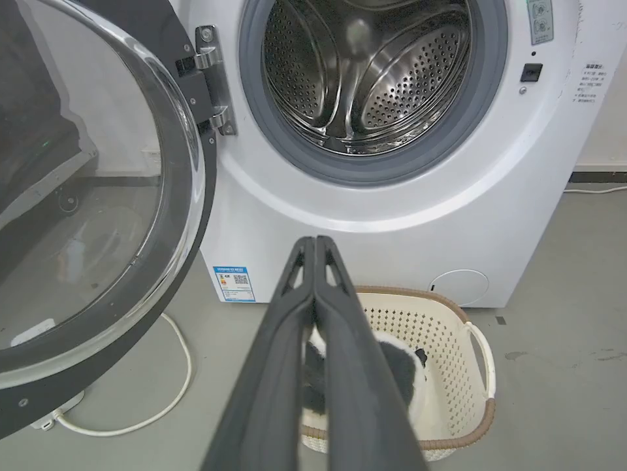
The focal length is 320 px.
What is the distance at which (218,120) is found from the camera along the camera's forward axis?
1.421ft

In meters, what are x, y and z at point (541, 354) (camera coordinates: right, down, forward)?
(0.443, 0.232, 0.600)

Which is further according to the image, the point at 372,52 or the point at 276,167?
the point at 372,52

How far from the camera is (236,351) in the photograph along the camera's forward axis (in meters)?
0.65

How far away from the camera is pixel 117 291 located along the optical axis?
0.35 meters

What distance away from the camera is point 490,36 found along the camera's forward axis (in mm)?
362

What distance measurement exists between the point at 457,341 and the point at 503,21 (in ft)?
1.48

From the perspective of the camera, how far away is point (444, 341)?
53.9 centimetres

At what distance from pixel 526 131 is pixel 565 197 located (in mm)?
737

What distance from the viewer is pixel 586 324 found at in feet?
2.09

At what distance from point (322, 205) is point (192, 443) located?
0.45 metres

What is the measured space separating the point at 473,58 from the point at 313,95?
426 millimetres

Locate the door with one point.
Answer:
[38, 197]

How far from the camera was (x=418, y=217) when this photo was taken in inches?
20.75

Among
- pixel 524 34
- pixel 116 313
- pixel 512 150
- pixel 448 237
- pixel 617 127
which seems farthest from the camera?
pixel 617 127

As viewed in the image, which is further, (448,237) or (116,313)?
(448,237)

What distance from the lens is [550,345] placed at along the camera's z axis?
0.61 metres

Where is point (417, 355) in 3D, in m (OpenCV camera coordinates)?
(0.163, 0.190, 0.501)
